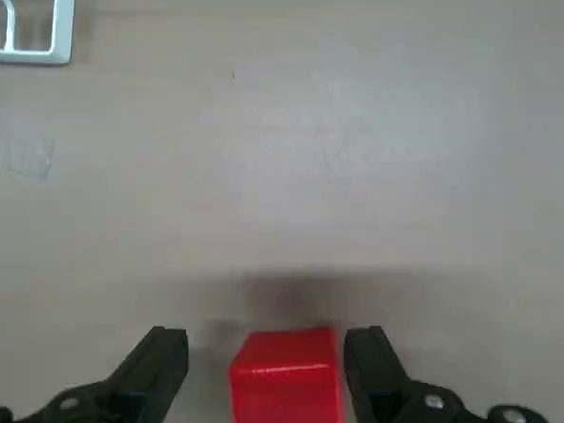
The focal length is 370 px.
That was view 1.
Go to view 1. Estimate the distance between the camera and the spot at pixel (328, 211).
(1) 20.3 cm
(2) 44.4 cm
(1)
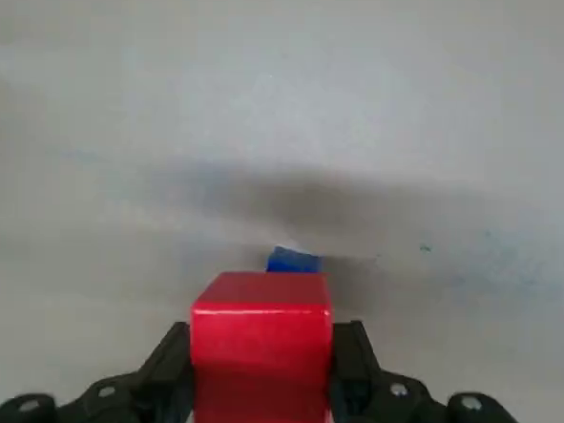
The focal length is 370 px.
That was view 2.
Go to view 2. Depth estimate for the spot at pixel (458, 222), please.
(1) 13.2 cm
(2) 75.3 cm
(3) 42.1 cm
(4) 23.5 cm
(4)
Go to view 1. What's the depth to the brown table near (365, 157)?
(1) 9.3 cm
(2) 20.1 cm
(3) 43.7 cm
(2)
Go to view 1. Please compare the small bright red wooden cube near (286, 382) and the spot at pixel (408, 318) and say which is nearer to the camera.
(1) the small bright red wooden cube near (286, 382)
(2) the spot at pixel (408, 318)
(1)
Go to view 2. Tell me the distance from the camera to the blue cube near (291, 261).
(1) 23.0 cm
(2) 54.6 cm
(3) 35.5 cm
(1)
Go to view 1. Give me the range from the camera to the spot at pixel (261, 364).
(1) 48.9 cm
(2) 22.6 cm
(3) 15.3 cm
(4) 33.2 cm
(3)
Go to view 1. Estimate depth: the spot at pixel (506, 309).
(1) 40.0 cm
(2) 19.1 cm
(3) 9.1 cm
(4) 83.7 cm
(2)
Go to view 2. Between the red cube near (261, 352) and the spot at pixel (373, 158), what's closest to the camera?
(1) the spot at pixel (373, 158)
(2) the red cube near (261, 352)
(2)
